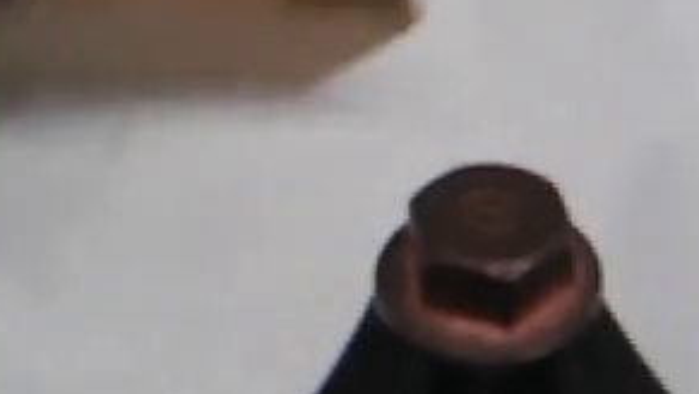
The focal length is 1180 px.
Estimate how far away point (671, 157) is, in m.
0.490
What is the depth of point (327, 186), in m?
0.357
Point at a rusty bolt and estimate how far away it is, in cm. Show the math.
Pixel: (493, 231)
Edges: (416, 247), (575, 247)
Apparent size = 575 − 416 = 159 px
True size ≈ 1.3 cm
Depth = focal length × true size ÷ apparent size = 1180 × 1.3 ÷ 159 = 9.6 cm
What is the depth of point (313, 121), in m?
0.360
